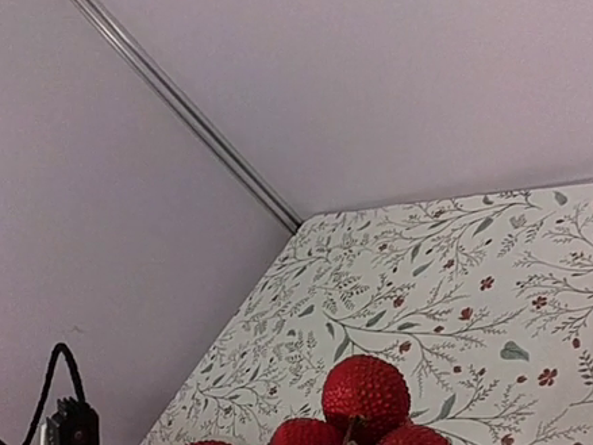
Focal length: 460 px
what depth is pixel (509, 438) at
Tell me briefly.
Approximately 29.7 cm.

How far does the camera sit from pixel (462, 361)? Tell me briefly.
The depth is 39.0 cm.

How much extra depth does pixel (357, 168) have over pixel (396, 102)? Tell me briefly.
15.9 cm, approximately.

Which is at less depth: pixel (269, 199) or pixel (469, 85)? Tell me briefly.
Pixel (469, 85), I think.

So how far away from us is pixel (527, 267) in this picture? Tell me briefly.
That's 41.4 cm.

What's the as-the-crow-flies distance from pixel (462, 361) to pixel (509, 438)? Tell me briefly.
Looks like 10.0 cm.

